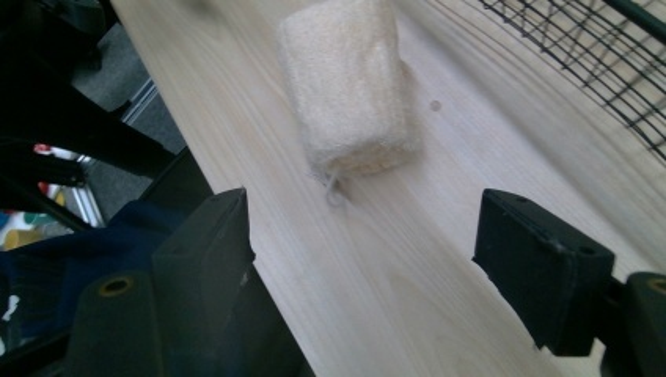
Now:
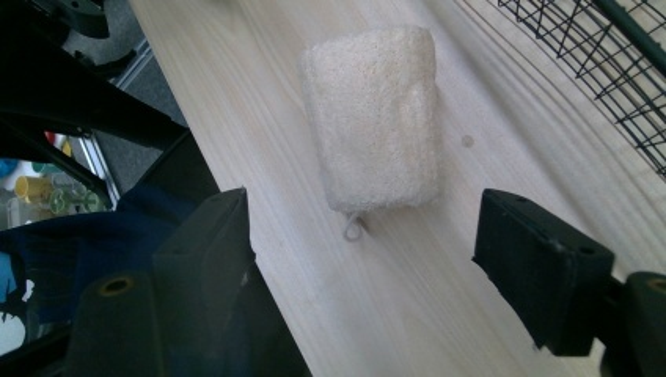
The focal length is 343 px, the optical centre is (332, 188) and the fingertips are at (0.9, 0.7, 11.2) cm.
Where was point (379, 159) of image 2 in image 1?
[349, 103]
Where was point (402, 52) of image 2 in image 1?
[364, 14]
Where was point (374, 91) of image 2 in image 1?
[341, 46]
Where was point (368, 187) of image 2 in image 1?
[341, 130]
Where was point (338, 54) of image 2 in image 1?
[308, 18]
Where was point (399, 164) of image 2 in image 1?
[368, 106]
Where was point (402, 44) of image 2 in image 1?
[363, 7]
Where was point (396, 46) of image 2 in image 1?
[358, 9]
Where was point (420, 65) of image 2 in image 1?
[381, 25]
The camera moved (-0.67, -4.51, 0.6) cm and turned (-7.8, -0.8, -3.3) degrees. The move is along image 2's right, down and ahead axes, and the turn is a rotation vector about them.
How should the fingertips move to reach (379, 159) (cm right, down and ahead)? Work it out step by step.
In image 1: (349, 103)
Lens distortion: small
Corrected for the turn = (349, 103) rotated by (7.8, 0.8, 3.3) degrees = (361, 53)
Parallax in y = 53 − 159 = -106 px
Pixels from centre = 53 − 188 = -135 px
Depth = (focal length × move down − pixels from centre × move ahead) / parallax = (343 × (-4.51) − (-135) × 0.6) / (-106) = (-1546.93 − (-81)) / (-106) = -1465.93 / (-106) = 13.8 cm
Right of the camera = (x − centre x) × depth / focal length = (379 − 332) × 13.8 / 343 = 1.9 cm
Down from the camera = (y − centre y) × depth / focal length = (159 − 188) × 13.8 / 343 = -1.2 cm
From the fingertips = (right, down, depth) − fingertips = (1.9, -1.2, 13.8) − (0.9, 0.7, 11.2) = (1.0, -1.9, 2.6) cm
If I closed now, would that point be between the fingertips? no
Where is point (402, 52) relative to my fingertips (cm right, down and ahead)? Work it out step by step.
In image 1: (364, 14)
Lens distortion: small
Corrected for the turn = (364, 14) rotated by (7.8, 0.8, 3.3) degrees = (384, -47)
Parallax in y = -47 − 52 = -99 px
Pixels from centre = -47 − 188 = -235 px
Depth = (focal length × move down − pixels from centre × move ahead) / parallax = (343 × (-4.51) − (-235) × 0.6) / (-99) = (-1546.93 − (-141)) / (-99) = -1405.93 / (-99) = 14.2 cm
Right of the camera = (x − centre x) × depth / focal length = (402 − 332) × 14.2 / 343 = 2.9 cm
Down from the camera = (y − centre y) × depth / focal length = (52 − 188) × 14.2 / 343 = -5.6 cm
From the fingertips = (right, down, depth) − fingertips = (2.9, -5.6, 14.2) − (0.9, 0.7, 11.2) = (2.0, -6.3, 3.0) cm
If I closed now, would that point be between the fingertips? no
